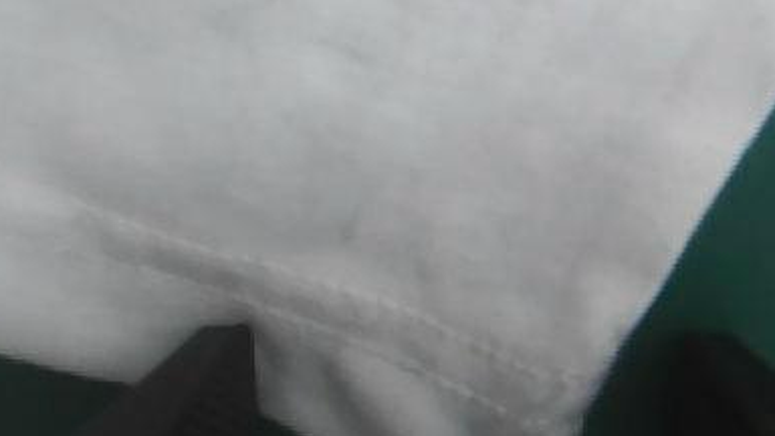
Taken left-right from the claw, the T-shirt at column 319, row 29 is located 0.016 metres to the left.
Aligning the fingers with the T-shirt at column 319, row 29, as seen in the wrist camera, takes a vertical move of 0.047 metres up.
